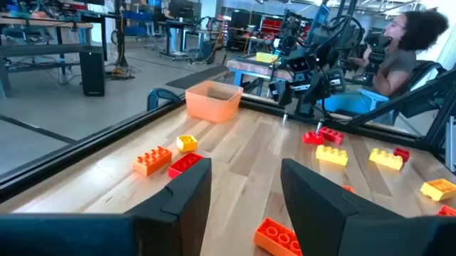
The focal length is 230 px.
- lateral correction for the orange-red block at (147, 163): Left.
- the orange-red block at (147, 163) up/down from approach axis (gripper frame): Down by 5.0 inches.
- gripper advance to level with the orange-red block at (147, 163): 9.5 inches.
